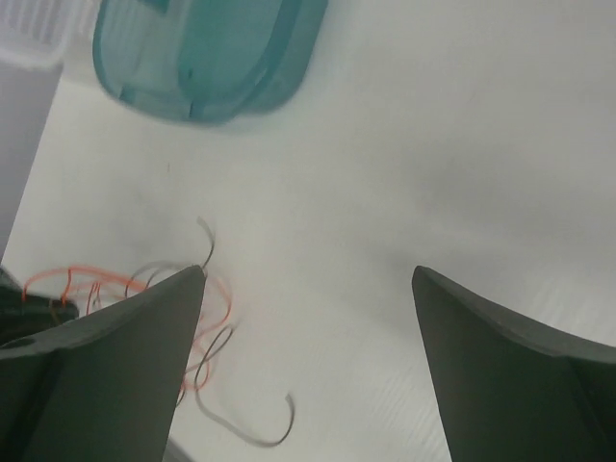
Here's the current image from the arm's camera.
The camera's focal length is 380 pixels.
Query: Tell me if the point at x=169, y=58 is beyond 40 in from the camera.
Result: Nope
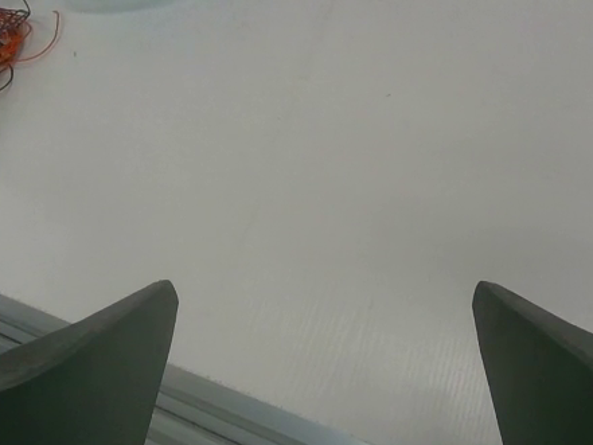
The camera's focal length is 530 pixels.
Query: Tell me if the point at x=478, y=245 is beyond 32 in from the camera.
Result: Nope
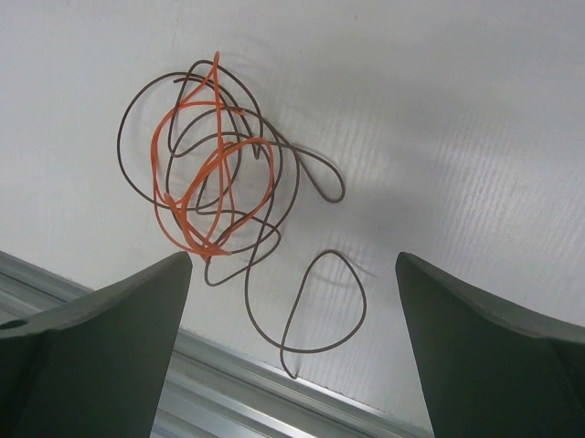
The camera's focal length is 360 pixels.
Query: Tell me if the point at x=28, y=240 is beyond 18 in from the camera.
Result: Nope
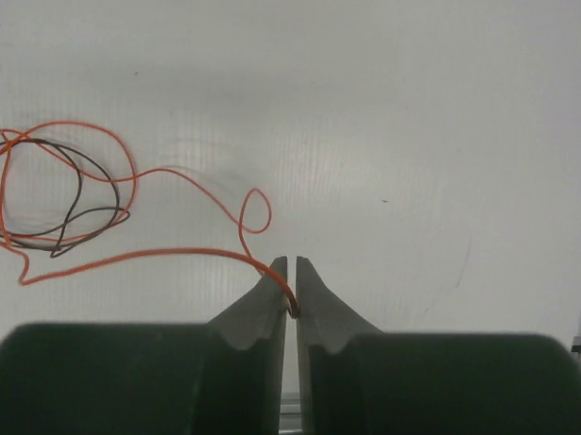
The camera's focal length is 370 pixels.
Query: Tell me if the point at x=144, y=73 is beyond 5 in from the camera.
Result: Yep
